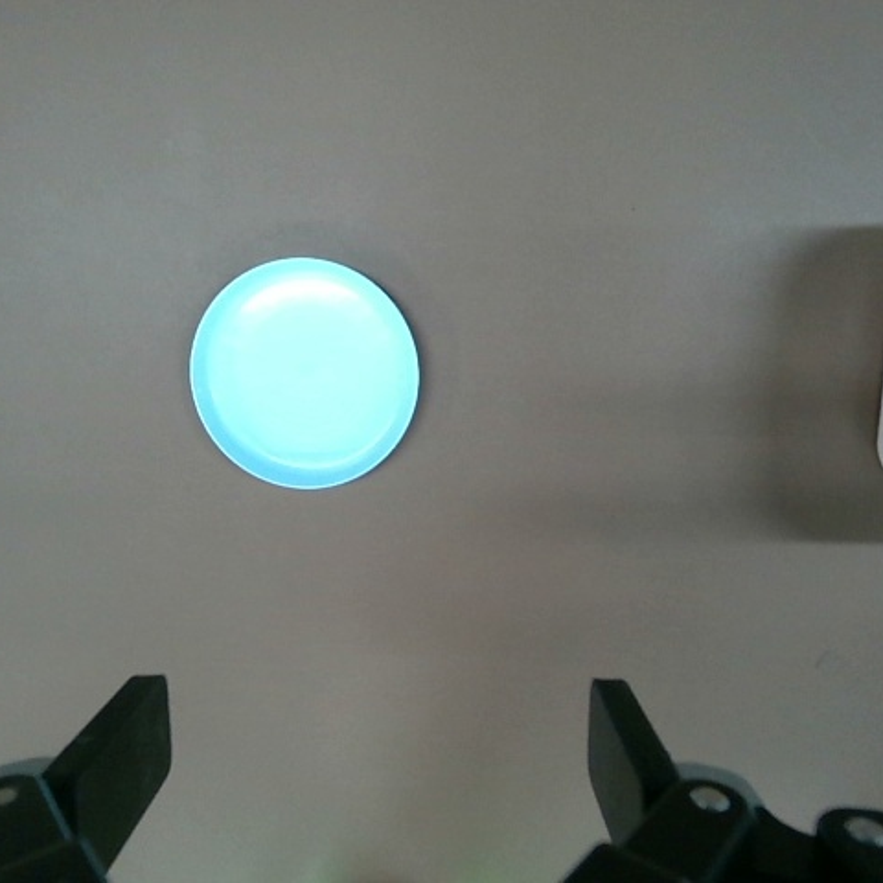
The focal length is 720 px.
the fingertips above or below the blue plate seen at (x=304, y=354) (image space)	Below
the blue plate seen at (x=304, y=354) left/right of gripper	Left
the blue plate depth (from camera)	0.58 meters
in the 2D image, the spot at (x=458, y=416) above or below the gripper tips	Above
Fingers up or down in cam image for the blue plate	Up
